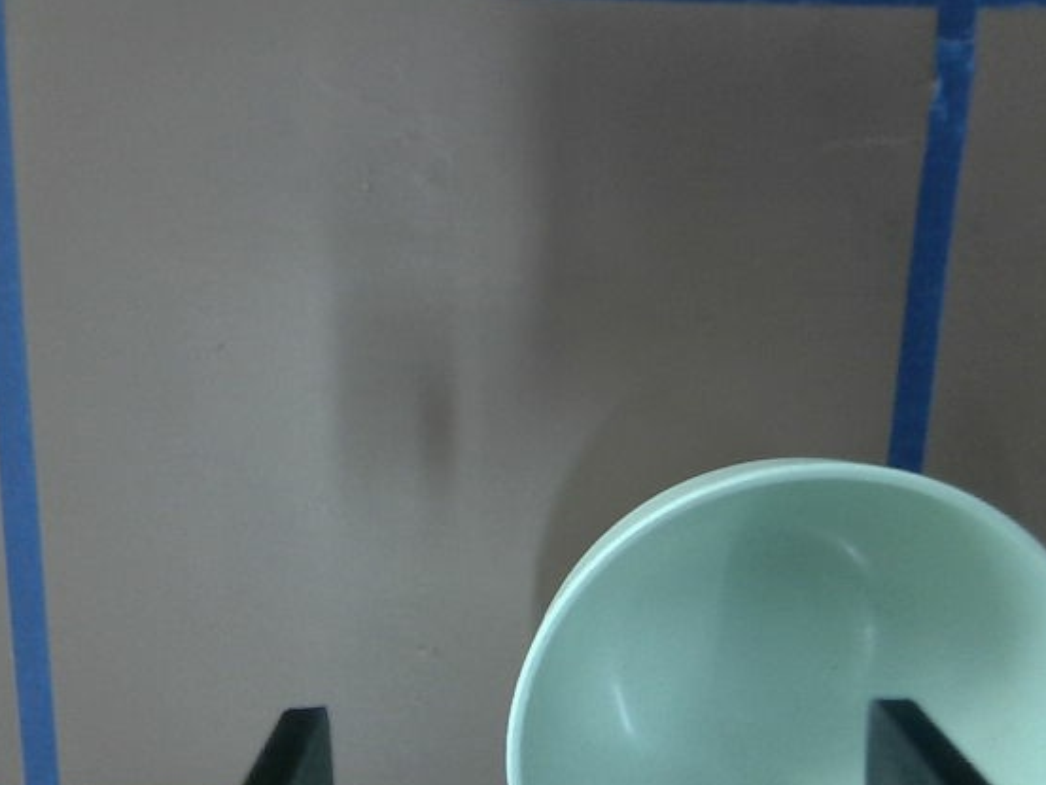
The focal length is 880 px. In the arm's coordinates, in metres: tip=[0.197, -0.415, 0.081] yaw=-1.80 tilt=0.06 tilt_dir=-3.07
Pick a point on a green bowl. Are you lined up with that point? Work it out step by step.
Green bowl: pixel (712, 655)
Spot straight below the gripper: (566, 563)
Error right in the image ≈ 0.039 m
Error up in the image ≈ -0.026 m
Image right, in the arm's axes = (cos(yaw), sin(yaw)) = (cos(-1.80), sin(-1.80)) = (-0.227, -0.974)
Image up, in the arm's axes = (-sin(yaw), cos(yaw)) = (0.974, -0.227)
Move = error right · image right + error up · image up = 0.039 · (-0.227, -0.974) + (-0.026) · (0.974, -0.227) = (-0.034, -0.032) m
Target = tip + move = (0.197, -0.415) + (-0.034, -0.032) = (0.163, -0.447) m
Length of the move = √((-0.034)² + (-0.032)²) = 0.047 m
Lined up (within 0.02 m)? 0.047 ≥ 0.02, so no
